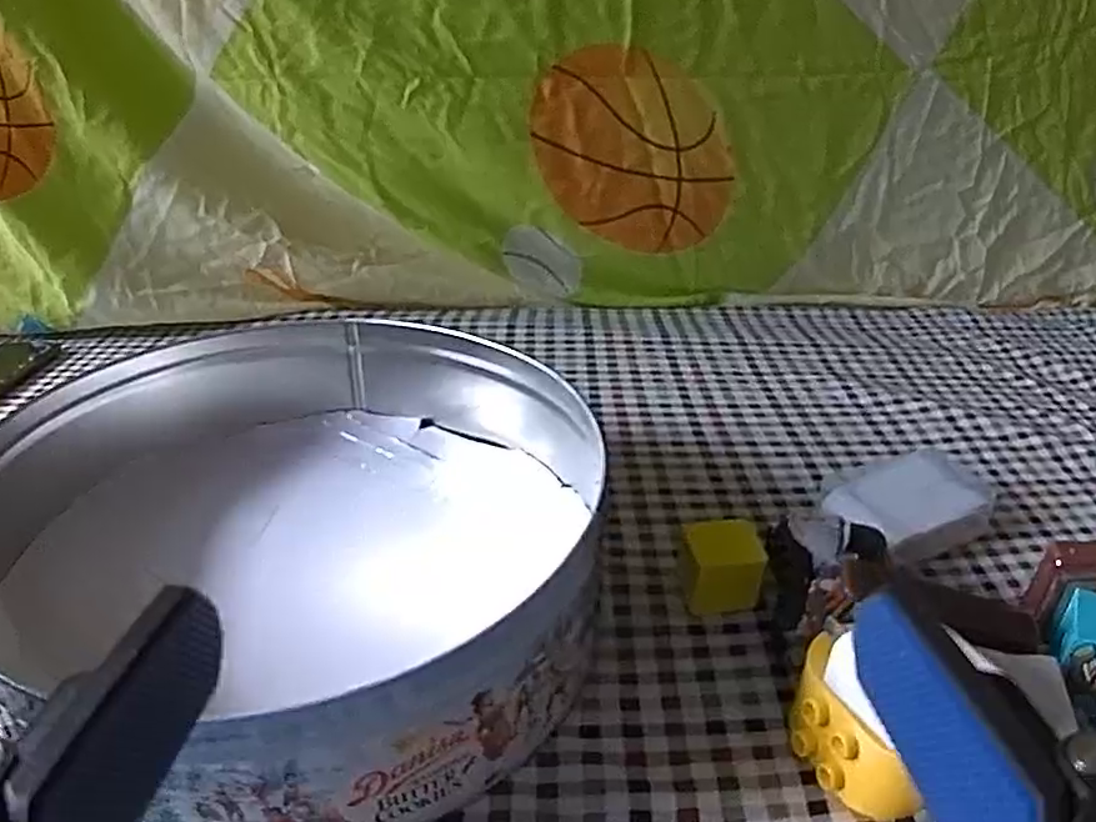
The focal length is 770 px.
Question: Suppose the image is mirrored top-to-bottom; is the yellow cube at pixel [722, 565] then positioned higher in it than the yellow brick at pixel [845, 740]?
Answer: no

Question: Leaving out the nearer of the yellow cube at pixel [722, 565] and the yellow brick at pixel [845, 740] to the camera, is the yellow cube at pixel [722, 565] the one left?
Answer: yes

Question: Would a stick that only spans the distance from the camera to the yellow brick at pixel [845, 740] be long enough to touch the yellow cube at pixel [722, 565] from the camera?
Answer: no

